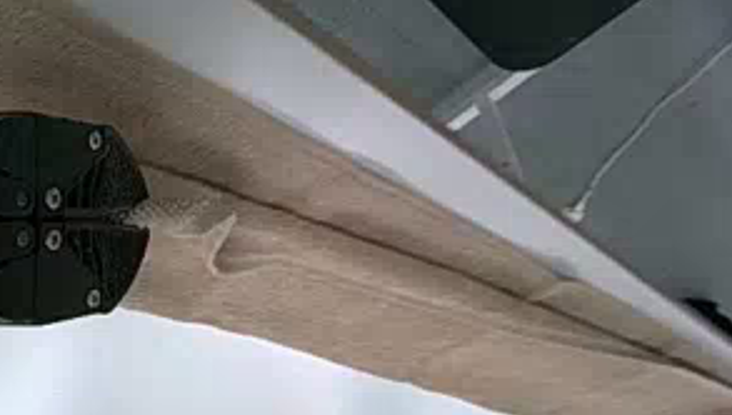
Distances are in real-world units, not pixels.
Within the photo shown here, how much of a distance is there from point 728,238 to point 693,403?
1.62 metres

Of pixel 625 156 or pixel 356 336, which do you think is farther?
pixel 625 156

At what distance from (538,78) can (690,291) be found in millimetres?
1375

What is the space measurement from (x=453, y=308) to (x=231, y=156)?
193mm

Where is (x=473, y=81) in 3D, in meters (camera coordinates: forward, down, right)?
(1.303, -0.297, 0.250)

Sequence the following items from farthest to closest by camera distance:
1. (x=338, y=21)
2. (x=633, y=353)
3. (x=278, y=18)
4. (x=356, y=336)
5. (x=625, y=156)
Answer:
(x=625, y=156) > (x=338, y=21) > (x=633, y=353) > (x=356, y=336) > (x=278, y=18)

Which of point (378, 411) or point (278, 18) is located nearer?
point (278, 18)

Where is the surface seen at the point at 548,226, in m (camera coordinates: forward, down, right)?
(0.326, 0.011, 0.106)

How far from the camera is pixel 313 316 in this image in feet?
1.22

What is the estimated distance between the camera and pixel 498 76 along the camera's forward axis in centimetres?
128.6

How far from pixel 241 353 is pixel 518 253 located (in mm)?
224

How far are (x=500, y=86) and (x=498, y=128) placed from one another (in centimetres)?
9.7

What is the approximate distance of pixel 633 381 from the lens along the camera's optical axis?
531 millimetres

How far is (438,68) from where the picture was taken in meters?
1.25

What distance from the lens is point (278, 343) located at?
389 millimetres

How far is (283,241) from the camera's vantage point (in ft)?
0.96

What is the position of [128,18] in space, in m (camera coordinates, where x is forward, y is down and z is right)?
(0.198, -0.071, -0.089)

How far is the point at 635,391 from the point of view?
0.56 meters

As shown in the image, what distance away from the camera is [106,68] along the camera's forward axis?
0.21 m

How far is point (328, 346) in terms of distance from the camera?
40.3 cm

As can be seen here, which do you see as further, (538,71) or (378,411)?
(538,71)

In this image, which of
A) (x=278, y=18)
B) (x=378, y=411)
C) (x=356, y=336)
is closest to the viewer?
(x=278, y=18)

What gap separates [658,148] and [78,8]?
164.8 centimetres
